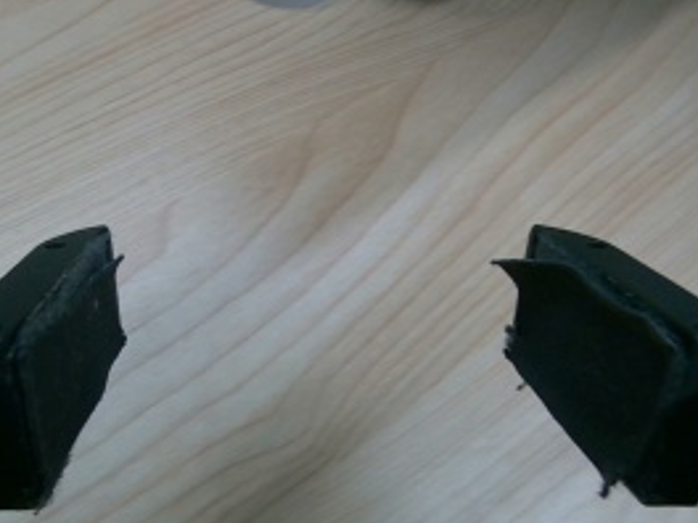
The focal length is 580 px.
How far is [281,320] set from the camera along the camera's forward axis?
0.153 metres

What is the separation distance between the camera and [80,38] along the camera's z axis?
7.41 inches

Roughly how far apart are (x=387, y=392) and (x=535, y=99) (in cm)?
12.2

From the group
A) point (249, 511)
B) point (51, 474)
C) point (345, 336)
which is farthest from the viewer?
point (345, 336)

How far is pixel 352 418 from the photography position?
0.144m

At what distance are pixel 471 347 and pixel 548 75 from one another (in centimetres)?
11.4

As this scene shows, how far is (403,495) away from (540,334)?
0.060 meters

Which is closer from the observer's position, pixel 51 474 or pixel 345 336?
pixel 51 474

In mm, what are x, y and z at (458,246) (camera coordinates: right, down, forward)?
(32, -4, 174)

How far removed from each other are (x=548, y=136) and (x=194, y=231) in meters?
0.122

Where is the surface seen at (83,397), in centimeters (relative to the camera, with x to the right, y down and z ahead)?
(-4.1, 2.1, 8.4)

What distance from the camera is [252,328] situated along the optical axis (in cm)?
15.0

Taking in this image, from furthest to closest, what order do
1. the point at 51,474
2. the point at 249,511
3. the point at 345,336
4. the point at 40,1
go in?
the point at 40,1 → the point at 345,336 → the point at 249,511 → the point at 51,474

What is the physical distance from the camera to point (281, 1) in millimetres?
209

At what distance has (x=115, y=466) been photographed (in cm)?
12.7

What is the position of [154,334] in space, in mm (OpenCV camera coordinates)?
(-51, 19, 144)

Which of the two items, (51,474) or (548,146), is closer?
(51,474)

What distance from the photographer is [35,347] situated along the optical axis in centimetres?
6.8

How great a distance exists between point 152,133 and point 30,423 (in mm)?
124

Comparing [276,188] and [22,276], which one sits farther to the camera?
[276,188]

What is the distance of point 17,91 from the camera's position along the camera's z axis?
0.173m

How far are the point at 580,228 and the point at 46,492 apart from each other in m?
0.164

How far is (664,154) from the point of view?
20.7 centimetres
